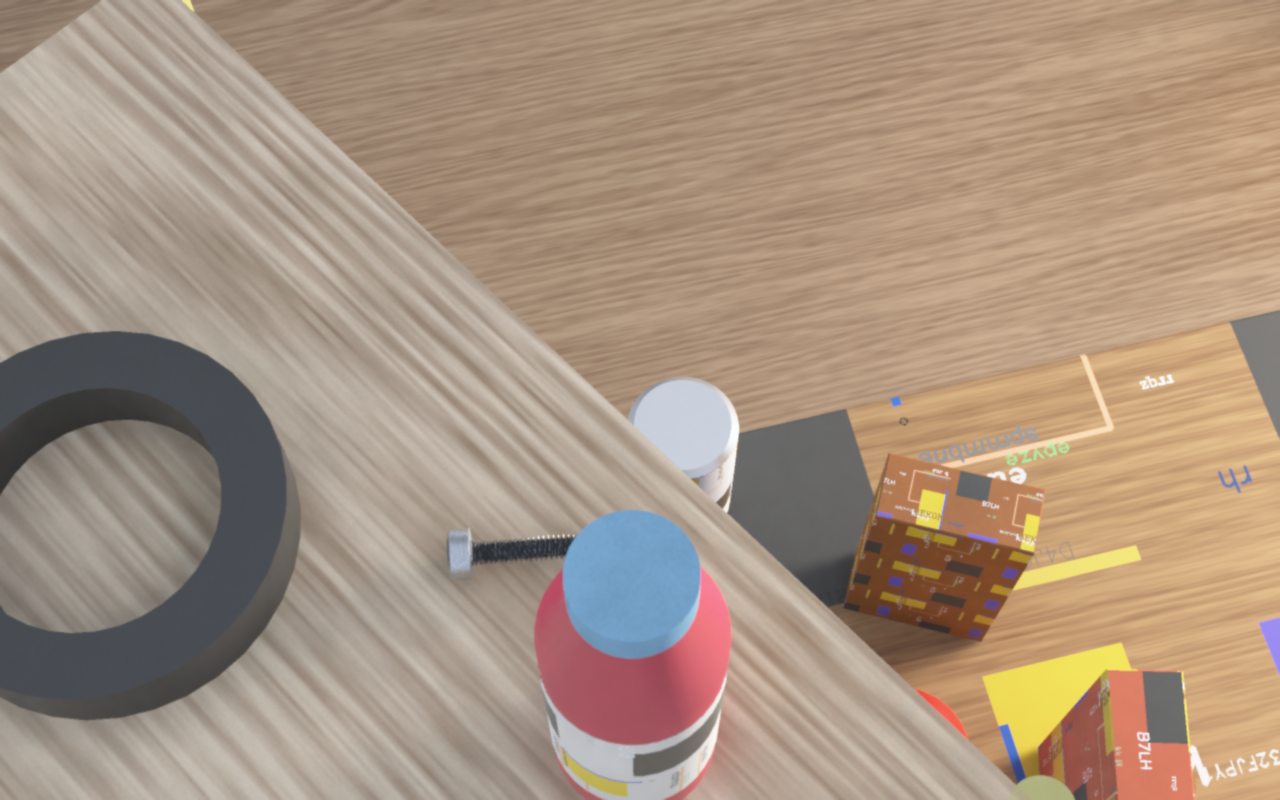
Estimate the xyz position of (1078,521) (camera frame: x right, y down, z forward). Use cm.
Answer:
(28.5, 7.9, 116.7)

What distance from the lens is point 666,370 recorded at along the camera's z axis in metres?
1.92

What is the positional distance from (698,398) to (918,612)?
19.6 cm

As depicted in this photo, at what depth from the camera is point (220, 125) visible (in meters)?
0.60

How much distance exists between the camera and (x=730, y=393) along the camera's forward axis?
6.248 feet

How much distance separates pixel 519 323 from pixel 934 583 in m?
0.55

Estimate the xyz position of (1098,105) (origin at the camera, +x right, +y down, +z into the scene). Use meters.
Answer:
(0.523, -0.336, 2.051)

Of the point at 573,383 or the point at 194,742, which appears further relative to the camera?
the point at 573,383

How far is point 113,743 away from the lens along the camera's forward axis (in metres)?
0.52

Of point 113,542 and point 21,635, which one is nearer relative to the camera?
point 21,635

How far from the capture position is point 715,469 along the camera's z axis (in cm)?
105.5

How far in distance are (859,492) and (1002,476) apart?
0.10 metres

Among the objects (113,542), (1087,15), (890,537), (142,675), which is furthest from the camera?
(1087,15)

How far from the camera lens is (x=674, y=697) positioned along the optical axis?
1.357 ft

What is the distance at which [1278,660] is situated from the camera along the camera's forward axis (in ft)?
3.70

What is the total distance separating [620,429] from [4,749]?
204 mm

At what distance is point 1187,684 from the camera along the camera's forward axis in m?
1.12
